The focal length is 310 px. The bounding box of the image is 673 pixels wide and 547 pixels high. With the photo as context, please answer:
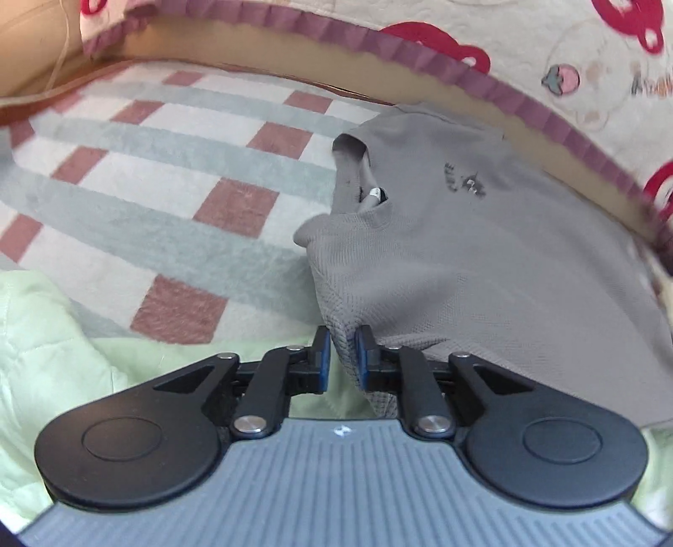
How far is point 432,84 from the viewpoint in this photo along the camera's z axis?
0.47 m

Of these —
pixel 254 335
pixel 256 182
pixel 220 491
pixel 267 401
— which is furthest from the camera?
pixel 256 182

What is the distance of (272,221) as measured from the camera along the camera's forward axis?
0.994 ft

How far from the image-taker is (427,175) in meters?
0.38

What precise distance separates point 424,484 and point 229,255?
256mm

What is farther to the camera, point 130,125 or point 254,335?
point 130,125

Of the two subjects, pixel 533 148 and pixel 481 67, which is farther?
pixel 533 148

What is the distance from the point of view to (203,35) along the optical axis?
44.3 cm

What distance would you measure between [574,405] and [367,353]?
0.07m

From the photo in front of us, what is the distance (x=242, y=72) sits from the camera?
0.50 m

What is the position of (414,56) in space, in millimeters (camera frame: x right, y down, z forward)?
(122, -345, 432)

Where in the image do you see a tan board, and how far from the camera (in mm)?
(261, 46), 459 mm

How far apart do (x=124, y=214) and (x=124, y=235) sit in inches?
1.19

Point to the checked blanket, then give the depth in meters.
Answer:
[168,177], 0.309 meters

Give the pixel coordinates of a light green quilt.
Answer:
(51,337)

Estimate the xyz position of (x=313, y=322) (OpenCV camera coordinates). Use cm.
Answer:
(-2.2, 4.8, 25.0)

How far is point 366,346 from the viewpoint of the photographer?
0.372 ft

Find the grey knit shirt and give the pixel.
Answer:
(463,253)

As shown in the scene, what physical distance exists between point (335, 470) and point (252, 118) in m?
0.45

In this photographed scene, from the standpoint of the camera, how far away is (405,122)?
42.0 centimetres

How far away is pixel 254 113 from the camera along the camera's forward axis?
41.3 cm
